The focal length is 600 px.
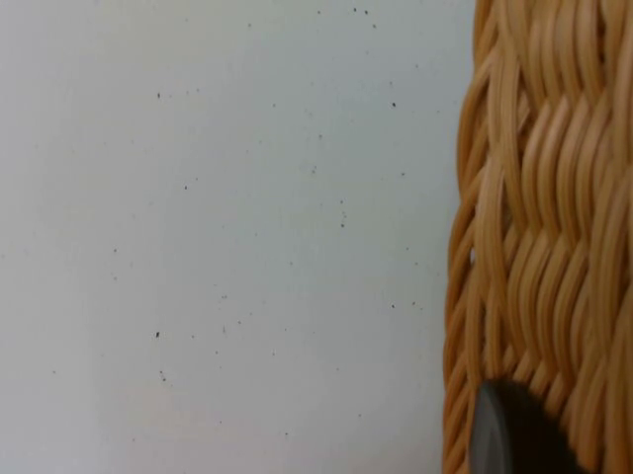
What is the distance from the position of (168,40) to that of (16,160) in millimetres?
55

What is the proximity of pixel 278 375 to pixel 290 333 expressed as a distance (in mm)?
15

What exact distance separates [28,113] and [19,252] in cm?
3.8

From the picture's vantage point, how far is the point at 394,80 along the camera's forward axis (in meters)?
0.22

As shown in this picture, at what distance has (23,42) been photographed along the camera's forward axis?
0.17 metres

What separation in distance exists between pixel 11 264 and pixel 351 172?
0.11 meters

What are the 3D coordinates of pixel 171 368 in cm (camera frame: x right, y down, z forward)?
(-4.7, 3.8, 19.2)

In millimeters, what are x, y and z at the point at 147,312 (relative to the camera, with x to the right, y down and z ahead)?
(-53, 20, 187)

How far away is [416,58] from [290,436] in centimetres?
14.3

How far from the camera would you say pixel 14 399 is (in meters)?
0.17

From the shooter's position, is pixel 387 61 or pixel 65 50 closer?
pixel 65 50

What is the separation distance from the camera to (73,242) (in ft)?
0.57

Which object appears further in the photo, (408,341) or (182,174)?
(408,341)

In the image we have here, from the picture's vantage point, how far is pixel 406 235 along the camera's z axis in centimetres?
22.7

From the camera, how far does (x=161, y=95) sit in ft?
0.60

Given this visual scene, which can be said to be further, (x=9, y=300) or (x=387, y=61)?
(x=387, y=61)

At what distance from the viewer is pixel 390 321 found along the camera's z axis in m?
0.23

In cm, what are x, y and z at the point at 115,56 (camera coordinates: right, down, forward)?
(-5.9, -5.5, 17.5)

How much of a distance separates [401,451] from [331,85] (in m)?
0.14

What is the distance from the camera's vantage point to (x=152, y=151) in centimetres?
18.3

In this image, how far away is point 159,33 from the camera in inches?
7.10
